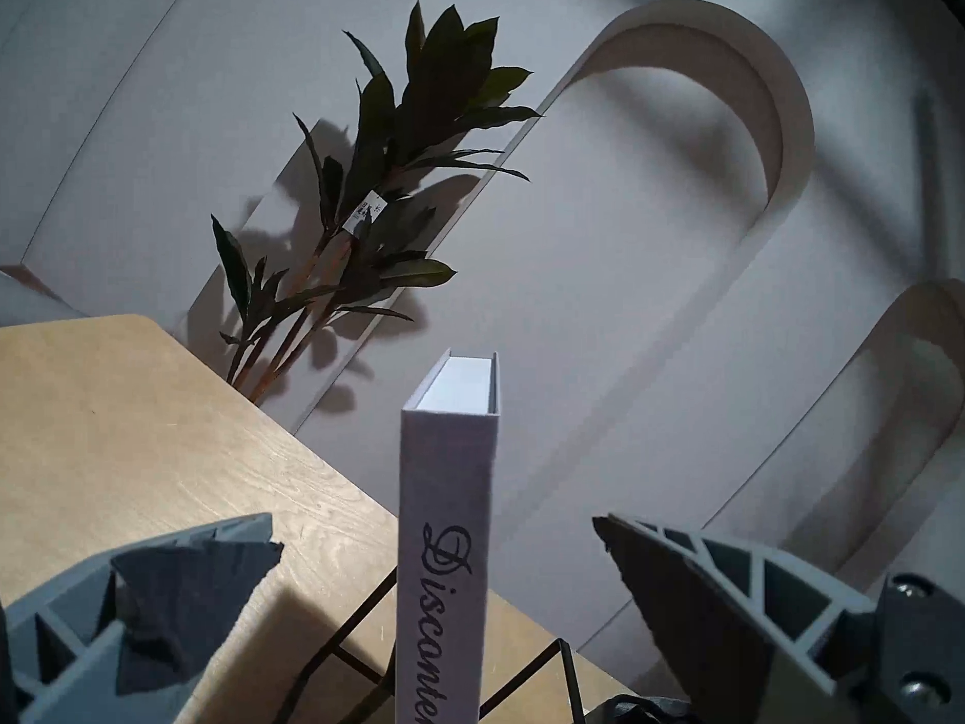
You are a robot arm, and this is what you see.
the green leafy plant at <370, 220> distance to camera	1.325 metres
